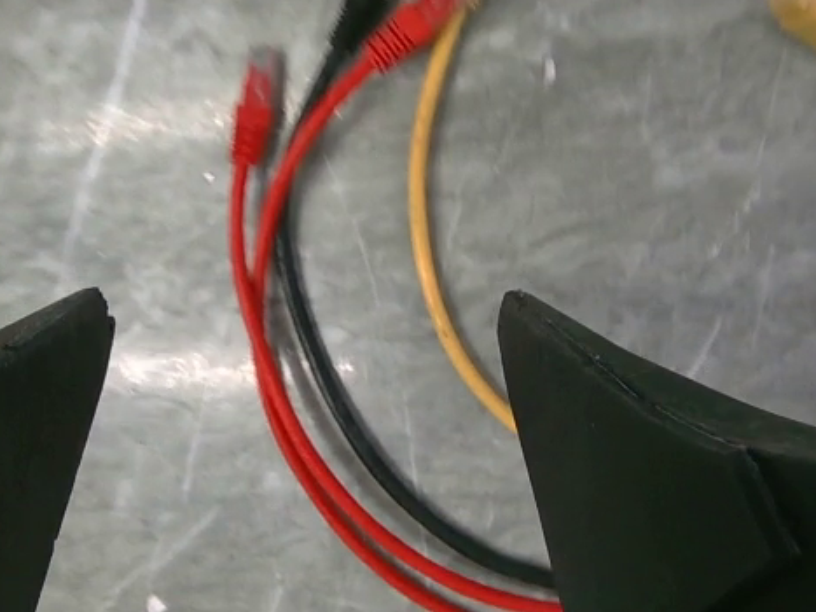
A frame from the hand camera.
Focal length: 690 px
(1) Looking at this photo directly, which side of the picture is the yellow plug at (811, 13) on, right or left?
Solution: right
(2) If a tool sits on the right side of the yellow plug in the camera's view and pushes it sideways, will the yellow plug move away from the gripper?
Solution: no
